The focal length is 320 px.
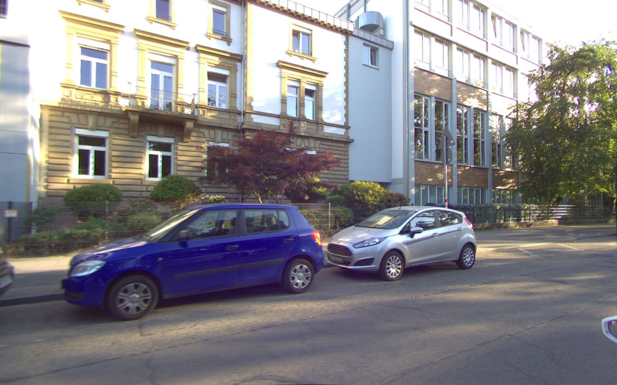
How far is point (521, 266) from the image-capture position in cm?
745

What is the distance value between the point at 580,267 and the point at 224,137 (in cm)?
1502

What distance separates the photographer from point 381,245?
6.24 m

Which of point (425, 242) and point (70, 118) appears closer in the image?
point (425, 242)

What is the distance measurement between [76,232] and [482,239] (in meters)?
14.3

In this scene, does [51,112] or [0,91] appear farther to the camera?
[51,112]

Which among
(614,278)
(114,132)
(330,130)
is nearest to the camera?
(614,278)

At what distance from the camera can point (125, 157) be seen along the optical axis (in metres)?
14.3

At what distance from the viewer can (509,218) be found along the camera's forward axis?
20.3m

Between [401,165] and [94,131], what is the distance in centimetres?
1735

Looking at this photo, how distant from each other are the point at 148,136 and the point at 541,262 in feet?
51.7

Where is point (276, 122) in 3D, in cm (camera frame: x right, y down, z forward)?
(-191, -388, 1769)

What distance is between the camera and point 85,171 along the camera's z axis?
45.9 feet

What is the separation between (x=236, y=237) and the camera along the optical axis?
4.91 m

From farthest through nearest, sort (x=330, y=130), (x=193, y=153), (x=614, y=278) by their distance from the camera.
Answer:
1. (x=330, y=130)
2. (x=193, y=153)
3. (x=614, y=278)

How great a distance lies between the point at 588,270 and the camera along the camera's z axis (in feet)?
22.7

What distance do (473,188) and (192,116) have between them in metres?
21.4

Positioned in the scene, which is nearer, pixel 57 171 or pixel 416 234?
pixel 416 234

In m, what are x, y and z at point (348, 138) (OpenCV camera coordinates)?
(2.37, -3.41, 20.02)

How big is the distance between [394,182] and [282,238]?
18.0 m

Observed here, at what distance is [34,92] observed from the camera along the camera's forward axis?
1241cm

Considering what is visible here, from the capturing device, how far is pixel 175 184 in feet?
41.4

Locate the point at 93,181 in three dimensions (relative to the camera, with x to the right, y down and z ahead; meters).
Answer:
(-9.46, -0.54, 13.77)
